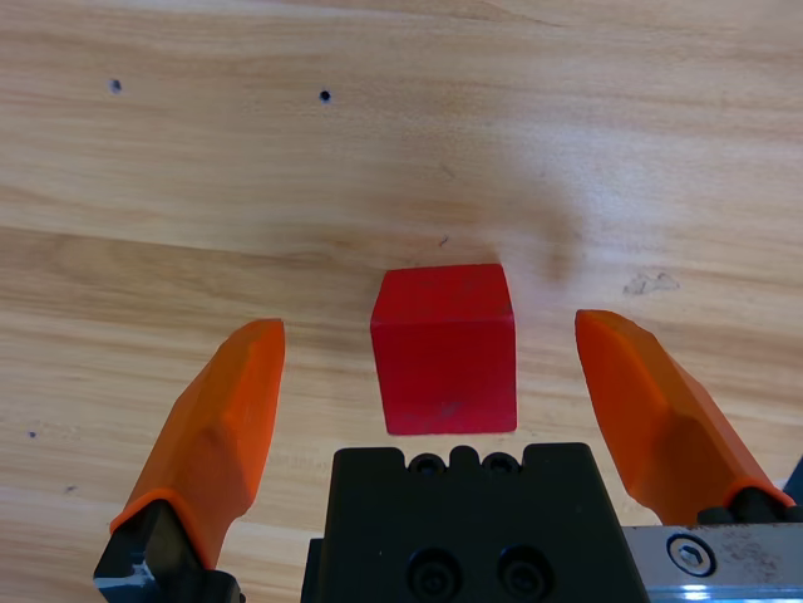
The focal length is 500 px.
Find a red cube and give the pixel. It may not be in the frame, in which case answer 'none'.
column 444, row 348
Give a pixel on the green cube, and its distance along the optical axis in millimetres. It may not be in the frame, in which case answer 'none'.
none
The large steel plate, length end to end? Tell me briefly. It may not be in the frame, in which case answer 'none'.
none
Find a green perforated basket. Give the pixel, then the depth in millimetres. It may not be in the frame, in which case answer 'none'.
none
